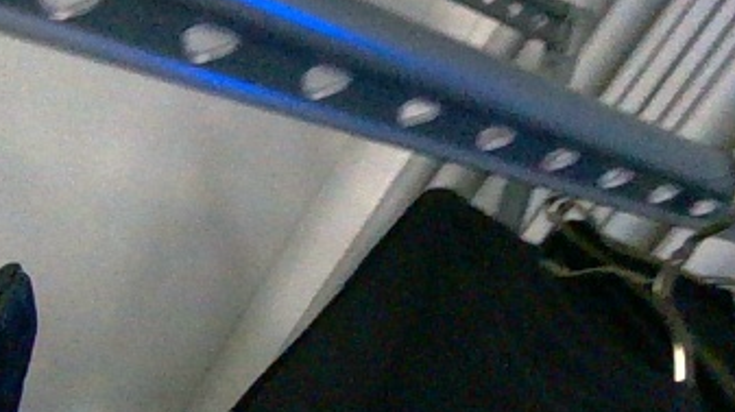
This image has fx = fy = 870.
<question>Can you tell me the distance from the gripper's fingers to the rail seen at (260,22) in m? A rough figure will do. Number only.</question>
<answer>0.19</answer>
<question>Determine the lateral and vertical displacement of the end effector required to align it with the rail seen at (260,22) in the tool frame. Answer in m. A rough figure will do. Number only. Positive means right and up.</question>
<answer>-0.02, -0.04</answer>
